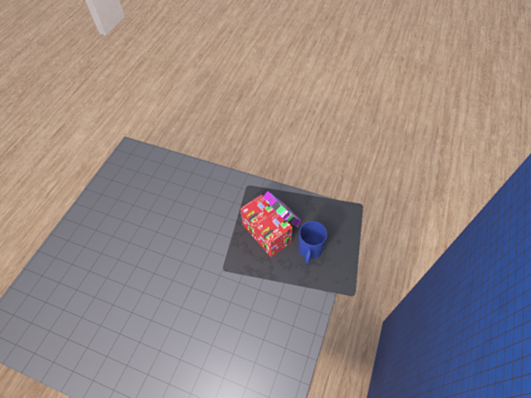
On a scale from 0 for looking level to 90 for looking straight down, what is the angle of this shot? 57 degrees.
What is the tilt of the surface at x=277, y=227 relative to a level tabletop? 0 degrees.
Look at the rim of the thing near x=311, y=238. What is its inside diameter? 7.0 centimetres.
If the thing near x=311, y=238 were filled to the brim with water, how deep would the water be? 8.6 centimetres.
